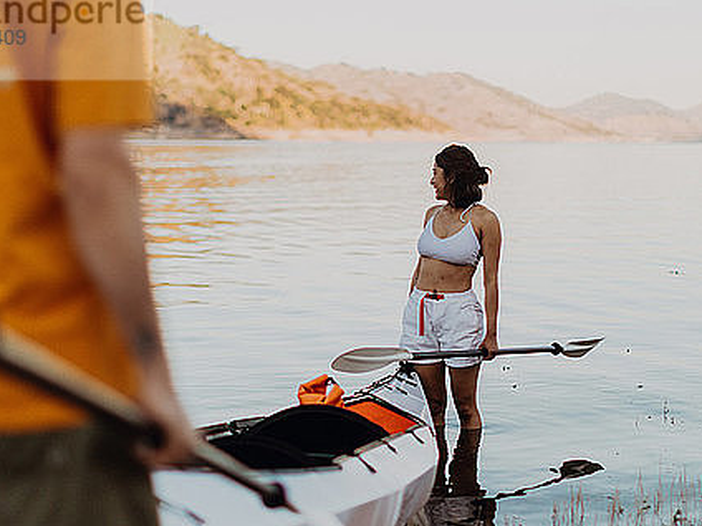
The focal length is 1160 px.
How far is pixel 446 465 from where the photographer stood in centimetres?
855

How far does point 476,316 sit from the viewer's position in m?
8.15

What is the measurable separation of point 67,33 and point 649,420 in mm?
9675

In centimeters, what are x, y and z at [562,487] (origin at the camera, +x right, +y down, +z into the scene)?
(154, 164, 838)

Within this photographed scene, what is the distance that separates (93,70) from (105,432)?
607 millimetres

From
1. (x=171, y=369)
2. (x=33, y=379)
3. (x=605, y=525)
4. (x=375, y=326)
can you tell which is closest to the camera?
(x=33, y=379)

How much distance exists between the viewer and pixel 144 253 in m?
1.98

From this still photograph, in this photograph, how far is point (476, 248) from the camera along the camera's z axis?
803cm

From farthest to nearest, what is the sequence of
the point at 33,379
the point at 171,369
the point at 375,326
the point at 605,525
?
the point at 375,326, the point at 605,525, the point at 171,369, the point at 33,379

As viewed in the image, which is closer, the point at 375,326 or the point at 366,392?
the point at 366,392

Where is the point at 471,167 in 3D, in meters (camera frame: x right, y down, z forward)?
(0.83, -0.65, 7.95)

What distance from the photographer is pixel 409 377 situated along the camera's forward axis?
26.4 feet

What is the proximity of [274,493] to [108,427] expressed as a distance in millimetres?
411

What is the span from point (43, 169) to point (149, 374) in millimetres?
387

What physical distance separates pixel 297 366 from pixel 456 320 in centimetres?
553

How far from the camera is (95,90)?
1.92m

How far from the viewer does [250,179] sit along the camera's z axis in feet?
207

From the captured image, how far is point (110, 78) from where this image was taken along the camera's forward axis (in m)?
1.93

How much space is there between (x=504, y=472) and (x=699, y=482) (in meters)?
1.47

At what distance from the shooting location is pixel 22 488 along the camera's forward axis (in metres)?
2.00

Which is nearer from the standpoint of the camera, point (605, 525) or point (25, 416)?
point (25, 416)

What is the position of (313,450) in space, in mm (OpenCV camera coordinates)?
(-192, 969, 5966)
